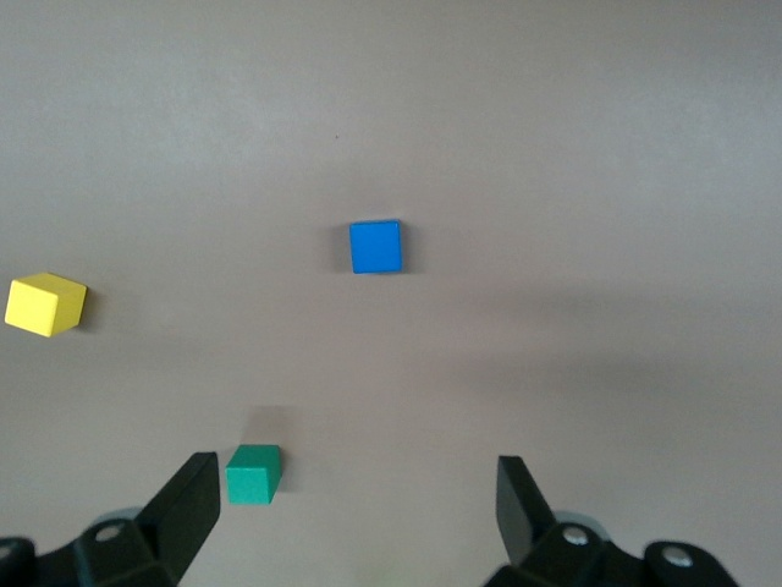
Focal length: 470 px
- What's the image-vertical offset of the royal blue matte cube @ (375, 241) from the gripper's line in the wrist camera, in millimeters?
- Go 77 mm up.
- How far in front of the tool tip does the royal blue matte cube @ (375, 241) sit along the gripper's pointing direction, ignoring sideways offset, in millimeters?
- 318 mm more.
